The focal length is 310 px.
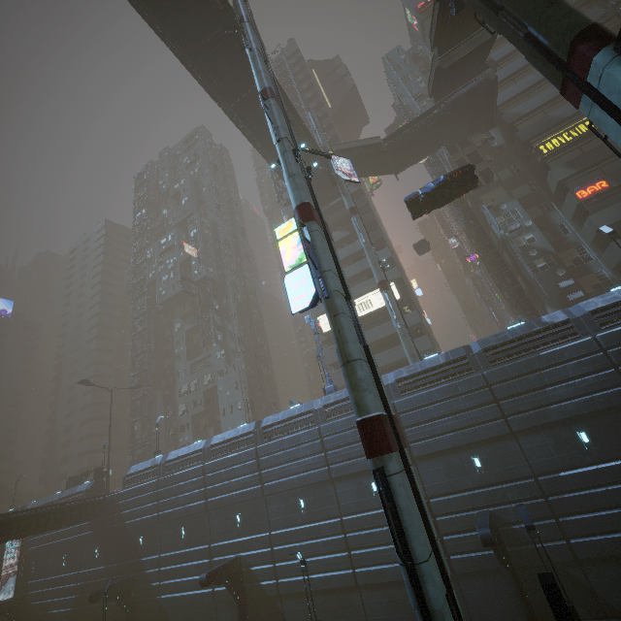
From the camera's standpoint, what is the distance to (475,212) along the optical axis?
117 feet

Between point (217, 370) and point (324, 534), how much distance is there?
32.7 meters

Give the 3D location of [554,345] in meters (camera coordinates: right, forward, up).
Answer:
(14.80, 18.83, -2.15)

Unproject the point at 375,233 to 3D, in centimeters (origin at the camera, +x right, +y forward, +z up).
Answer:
(834, 3953, 982)

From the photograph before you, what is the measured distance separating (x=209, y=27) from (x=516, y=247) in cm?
3296

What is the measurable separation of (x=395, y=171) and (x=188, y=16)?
964 inches

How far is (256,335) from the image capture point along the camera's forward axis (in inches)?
2181

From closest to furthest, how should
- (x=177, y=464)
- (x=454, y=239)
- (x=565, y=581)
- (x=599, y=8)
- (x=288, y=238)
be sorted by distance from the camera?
1. (x=288, y=238)
2. (x=565, y=581)
3. (x=177, y=464)
4. (x=599, y=8)
5. (x=454, y=239)

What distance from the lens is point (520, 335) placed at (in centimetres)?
1942

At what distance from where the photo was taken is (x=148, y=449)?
1881 inches

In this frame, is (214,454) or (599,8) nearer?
(214,454)

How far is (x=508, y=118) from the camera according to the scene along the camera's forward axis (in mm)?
33438

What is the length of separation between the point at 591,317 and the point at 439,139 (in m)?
26.4

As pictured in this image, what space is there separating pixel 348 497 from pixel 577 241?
31.3m

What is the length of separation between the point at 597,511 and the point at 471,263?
41368 mm

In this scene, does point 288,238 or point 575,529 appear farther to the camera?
point 575,529

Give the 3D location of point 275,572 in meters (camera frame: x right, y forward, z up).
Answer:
(-2.50, 21.94, -18.54)

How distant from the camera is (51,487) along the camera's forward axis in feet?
200

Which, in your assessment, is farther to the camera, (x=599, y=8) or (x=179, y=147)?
(x=179, y=147)

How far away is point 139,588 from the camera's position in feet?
88.5

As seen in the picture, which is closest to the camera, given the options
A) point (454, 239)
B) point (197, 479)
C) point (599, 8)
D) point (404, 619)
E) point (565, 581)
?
point (565, 581)

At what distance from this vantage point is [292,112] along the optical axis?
106 ft

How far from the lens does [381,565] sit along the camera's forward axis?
62.6 feet
